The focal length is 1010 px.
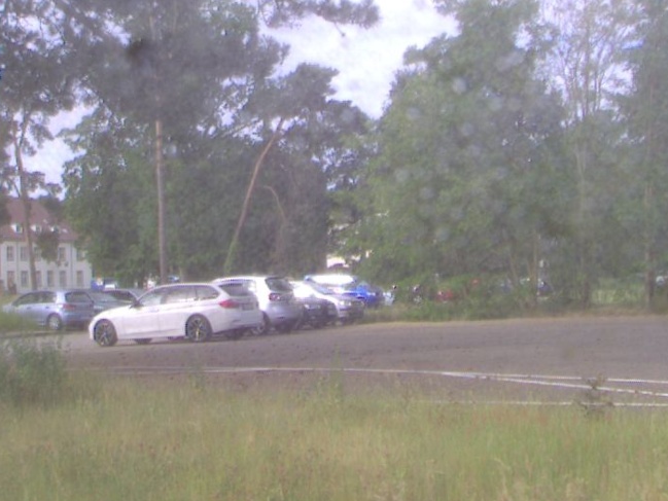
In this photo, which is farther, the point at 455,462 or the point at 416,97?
the point at 416,97

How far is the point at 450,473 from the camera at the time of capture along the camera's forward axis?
213 inches

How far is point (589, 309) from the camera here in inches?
1165

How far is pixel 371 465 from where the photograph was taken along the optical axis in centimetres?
599

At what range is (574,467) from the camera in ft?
18.7

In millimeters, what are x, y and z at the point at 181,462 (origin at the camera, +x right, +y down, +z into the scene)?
(-963, 1288, 6272)

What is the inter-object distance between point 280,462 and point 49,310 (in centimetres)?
3090

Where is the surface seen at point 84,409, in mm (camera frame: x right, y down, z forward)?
(-1939, 1197, 7695)

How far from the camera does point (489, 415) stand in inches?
268

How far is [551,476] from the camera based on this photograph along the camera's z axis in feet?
17.8

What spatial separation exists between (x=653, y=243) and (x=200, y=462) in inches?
972

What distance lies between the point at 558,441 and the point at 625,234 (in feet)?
88.1

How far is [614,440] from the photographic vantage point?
6.10 metres

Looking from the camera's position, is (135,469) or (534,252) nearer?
(135,469)

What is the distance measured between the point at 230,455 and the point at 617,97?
998 inches

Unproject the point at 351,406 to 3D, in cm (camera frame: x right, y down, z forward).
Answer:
(14, 128, 856)

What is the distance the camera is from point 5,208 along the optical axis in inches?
1511

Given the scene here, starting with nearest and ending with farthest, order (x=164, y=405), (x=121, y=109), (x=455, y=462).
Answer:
(x=455, y=462) → (x=164, y=405) → (x=121, y=109)

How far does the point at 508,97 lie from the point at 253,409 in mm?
24983

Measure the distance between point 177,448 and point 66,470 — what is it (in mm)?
879

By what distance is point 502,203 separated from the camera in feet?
103

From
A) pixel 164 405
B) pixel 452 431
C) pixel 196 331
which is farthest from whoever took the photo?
pixel 196 331

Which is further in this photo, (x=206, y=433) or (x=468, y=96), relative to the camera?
(x=468, y=96)
